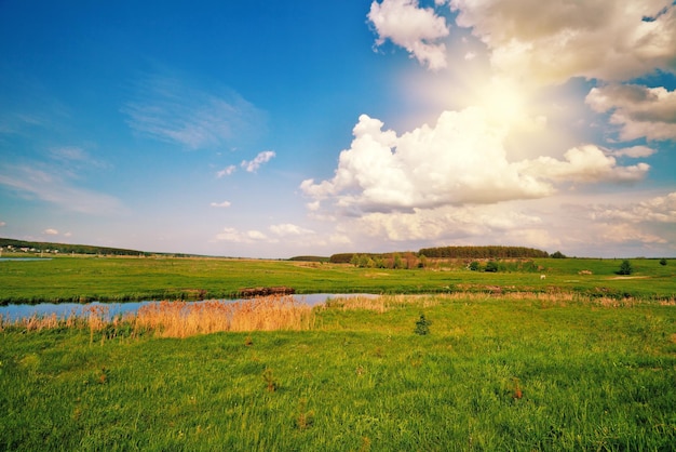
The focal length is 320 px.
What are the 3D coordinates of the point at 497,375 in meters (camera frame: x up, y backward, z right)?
(-4.07, -8.78, 4.34)

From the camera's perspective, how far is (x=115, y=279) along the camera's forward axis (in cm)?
5672

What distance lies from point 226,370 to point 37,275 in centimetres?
6956

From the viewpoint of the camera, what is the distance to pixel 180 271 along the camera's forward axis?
79500 millimetres

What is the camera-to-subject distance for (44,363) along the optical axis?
37.8ft

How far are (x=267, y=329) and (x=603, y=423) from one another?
16201 millimetres

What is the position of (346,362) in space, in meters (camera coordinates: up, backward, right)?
(-4.73, -11.16, 0.28)

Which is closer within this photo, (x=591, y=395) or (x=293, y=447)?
(x=293, y=447)

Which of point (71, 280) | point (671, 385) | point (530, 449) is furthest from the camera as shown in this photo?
point (71, 280)

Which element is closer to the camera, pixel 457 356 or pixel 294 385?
pixel 294 385

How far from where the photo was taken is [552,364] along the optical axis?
31.4 feet

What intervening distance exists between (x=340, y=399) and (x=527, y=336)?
1235cm

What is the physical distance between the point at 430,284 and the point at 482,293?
1800 centimetres

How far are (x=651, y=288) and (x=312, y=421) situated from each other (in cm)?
7309

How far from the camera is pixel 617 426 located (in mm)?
5203

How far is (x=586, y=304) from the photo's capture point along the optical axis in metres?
34.2

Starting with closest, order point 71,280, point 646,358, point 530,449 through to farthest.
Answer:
point 530,449, point 646,358, point 71,280

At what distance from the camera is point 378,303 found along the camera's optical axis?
35.1 metres

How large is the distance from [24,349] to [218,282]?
47341 mm

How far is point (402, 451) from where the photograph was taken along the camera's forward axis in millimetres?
5344

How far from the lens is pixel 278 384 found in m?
8.89

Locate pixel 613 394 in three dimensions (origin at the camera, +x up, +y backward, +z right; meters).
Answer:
(-3.60, -6.91, 5.91)

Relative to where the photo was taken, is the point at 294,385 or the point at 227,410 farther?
the point at 294,385
